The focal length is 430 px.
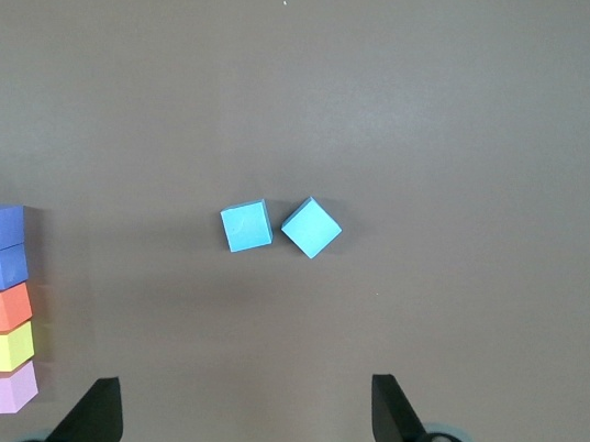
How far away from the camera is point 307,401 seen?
697mm

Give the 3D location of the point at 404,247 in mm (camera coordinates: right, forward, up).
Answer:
(167, 656, -41)

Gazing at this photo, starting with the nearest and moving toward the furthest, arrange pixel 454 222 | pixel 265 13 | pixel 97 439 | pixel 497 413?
pixel 97 439 → pixel 265 13 → pixel 454 222 → pixel 497 413

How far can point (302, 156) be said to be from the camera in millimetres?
637

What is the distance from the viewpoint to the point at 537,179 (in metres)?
0.637

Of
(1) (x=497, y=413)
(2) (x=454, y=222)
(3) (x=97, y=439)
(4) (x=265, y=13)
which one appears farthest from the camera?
(1) (x=497, y=413)

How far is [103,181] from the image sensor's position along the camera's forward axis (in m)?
0.646

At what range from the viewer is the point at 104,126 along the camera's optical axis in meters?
0.633

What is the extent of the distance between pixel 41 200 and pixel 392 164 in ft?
1.799

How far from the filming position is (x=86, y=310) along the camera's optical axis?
679 mm

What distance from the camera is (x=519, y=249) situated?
653 mm

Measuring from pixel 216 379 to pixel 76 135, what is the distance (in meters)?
0.448

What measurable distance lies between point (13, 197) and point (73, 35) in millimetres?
267

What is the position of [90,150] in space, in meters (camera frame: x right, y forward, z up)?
(-0.314, 0.639, 0.109)

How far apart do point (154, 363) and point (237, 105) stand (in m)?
0.439

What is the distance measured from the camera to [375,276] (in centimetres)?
66.3

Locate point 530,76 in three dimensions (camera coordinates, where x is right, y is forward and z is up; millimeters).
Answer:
(331, 615, 204)

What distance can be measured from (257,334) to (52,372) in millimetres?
362

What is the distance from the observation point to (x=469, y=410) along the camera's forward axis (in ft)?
2.282

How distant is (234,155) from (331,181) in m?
0.150

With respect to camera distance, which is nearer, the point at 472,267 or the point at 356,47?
the point at 356,47

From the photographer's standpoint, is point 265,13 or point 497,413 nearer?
point 265,13

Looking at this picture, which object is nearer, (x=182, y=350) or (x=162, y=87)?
(x=162, y=87)
